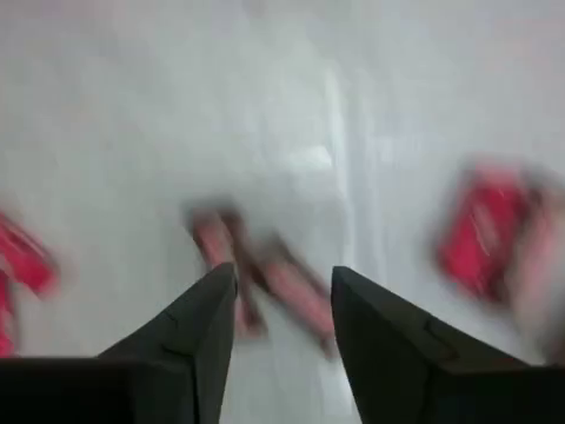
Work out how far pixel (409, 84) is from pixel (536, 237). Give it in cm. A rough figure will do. 13
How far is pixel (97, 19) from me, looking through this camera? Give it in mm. 260
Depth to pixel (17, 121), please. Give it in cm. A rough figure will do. 26
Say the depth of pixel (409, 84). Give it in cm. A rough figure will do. 27
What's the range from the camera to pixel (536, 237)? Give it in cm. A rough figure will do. 26
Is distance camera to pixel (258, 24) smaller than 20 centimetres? No
